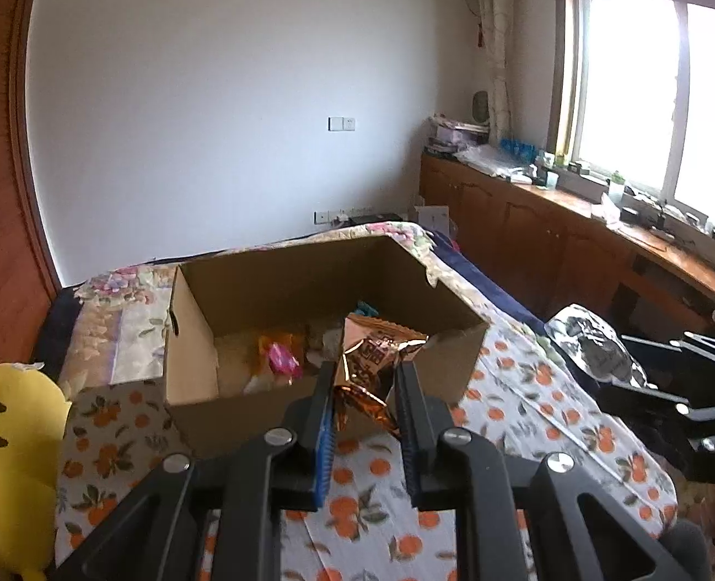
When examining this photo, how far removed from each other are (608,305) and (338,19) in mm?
2066

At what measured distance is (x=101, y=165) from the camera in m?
1.41

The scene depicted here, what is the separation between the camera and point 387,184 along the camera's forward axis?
7.316 ft

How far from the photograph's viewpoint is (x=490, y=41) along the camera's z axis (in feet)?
5.16

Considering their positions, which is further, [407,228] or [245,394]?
[407,228]

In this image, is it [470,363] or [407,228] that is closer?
[470,363]

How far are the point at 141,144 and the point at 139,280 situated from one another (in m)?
0.98

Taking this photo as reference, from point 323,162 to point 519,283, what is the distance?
134.5 cm

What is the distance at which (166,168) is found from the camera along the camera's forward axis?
5.266 ft

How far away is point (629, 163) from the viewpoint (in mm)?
1301

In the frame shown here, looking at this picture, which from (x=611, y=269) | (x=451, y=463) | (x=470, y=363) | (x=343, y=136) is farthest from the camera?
(x=343, y=136)

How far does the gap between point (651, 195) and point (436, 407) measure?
1.92 meters

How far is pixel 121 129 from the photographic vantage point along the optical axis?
1366 millimetres

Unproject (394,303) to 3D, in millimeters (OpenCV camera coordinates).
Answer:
(55, 19, 500)

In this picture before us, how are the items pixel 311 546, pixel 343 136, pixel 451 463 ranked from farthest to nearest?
pixel 343 136 > pixel 311 546 > pixel 451 463

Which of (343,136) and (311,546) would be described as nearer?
(311,546)

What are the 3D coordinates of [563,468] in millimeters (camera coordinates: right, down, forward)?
(48, 42, 61)

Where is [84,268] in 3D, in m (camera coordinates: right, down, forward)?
(-1.734, -0.132, 1.622)

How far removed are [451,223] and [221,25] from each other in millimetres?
1846

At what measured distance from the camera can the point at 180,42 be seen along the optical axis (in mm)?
1258

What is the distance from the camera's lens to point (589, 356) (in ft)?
0.48

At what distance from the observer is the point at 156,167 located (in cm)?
157.1

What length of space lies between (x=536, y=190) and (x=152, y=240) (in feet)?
7.10
